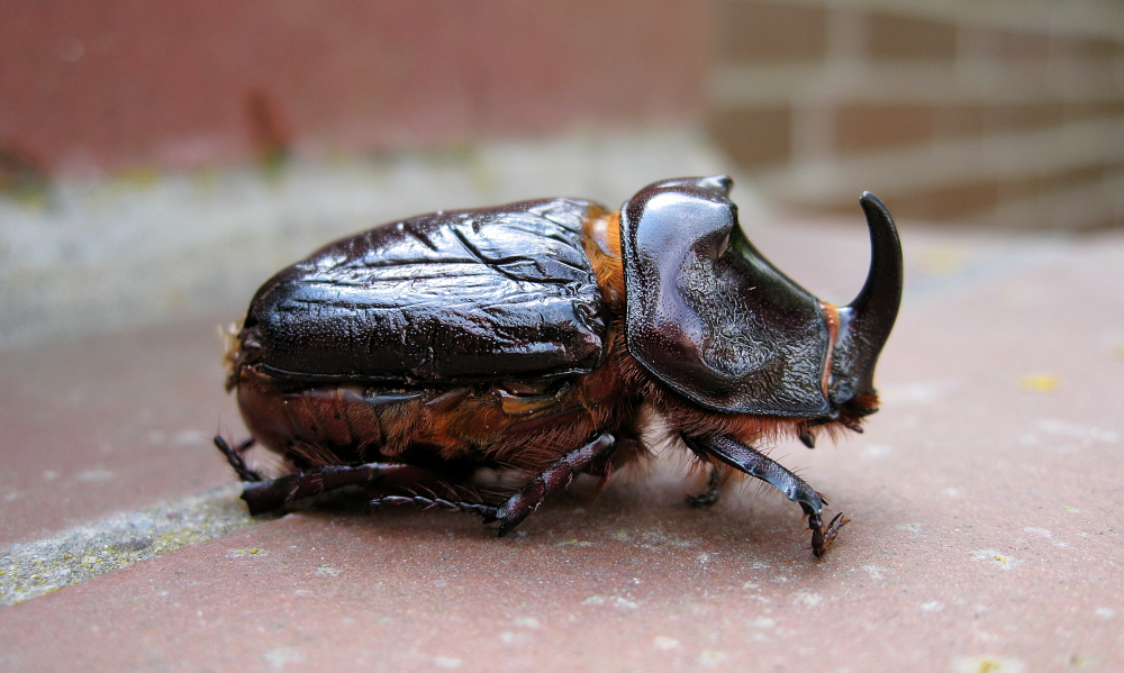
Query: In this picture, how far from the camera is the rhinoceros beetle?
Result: 72 mm
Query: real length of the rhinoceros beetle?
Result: 38 mm
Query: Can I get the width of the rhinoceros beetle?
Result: 16 mm
